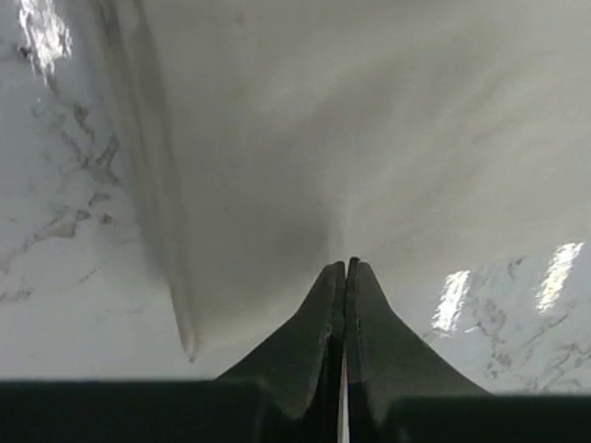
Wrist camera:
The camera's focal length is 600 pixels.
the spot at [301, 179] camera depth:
0.148 m
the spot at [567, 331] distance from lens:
0.237 m
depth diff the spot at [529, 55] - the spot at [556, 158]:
-0.024 m
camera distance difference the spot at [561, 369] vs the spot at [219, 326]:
0.076 m
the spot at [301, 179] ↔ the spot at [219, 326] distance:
0.058 m
